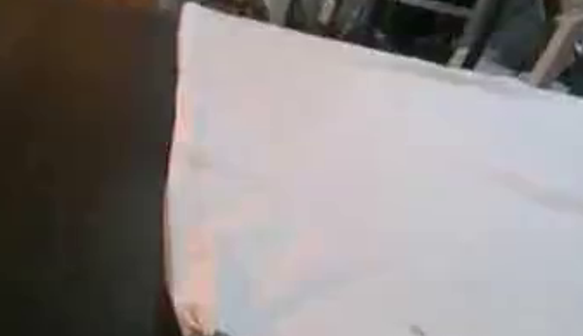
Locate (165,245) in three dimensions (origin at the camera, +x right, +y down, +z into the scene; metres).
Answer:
(-0.065, 0.039, 0.286)

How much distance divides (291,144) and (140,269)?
0.555 ft

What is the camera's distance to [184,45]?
52.8 centimetres

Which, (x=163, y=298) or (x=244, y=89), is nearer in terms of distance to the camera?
(x=163, y=298)

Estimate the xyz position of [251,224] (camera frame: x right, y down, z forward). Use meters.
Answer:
(-0.022, 0.030, 0.307)

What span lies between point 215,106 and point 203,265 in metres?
0.191

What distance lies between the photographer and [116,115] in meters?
0.395

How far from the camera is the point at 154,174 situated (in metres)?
0.342

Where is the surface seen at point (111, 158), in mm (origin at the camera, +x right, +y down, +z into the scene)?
(-112, -6, 344)

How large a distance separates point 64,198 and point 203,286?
0.102 m

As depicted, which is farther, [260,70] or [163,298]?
[260,70]

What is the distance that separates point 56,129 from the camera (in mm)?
356

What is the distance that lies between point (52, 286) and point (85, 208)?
0.207 feet

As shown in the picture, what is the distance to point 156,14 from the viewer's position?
60.0 cm

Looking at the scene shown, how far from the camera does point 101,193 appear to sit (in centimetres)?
31.1

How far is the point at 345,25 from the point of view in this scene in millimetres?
2793

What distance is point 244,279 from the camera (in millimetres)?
264

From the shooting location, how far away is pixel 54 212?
0.284m

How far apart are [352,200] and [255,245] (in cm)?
9.1

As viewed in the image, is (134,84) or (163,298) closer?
(163,298)

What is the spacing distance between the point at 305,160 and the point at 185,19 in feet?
0.879
